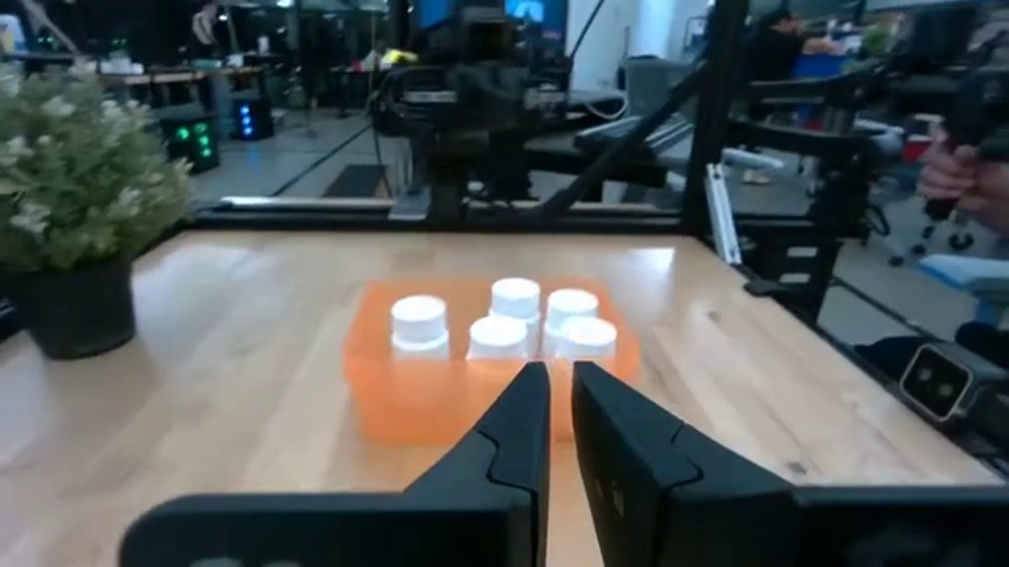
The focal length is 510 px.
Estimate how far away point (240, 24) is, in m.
3.811
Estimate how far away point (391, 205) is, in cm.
74.3
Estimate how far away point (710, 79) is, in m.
0.647
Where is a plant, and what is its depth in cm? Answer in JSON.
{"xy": [92, 186], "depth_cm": 33.4}
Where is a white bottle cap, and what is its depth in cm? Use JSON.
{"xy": [498, 333], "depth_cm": 31.6}
